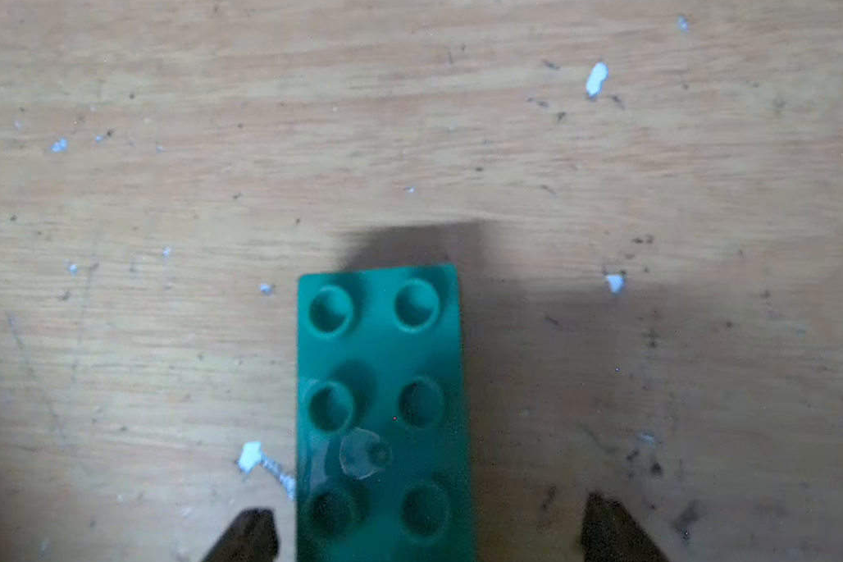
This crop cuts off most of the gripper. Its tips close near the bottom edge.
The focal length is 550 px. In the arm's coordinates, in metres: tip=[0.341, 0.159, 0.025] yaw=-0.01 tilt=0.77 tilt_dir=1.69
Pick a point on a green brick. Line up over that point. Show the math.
Green brick: pixel (385, 466)
Spot straight below the gripper: (417, 536)
Error right in the picture ~ -0.003 m
Error up in the picture ~ 0.011 m
Picture right, in the arm's axes = (cos(yaw), sin(yaw)) = (cos(-0.01), sin(-0.01)) = (1.000, -0.010)
Picture up, in the arm's axes = (-sin(yaw), cos(yaw)) = (0.010, 1.000)
Move = error right * picture right + error up * picture up = -0.003 * (1.000, -0.010) + 0.011 * (0.010, 1.000) = (-0.003, 0.011) m
New position = tip + move = (0.341, 0.159) + (-0.003, 0.011) = (0.338, 0.170) m
Distance to move = sqrt((-0.003)**2 + 0.011**2) = 0.011 m
Lined up to begin with (within 0.02 m)? 0.011 < 0.02, so yes
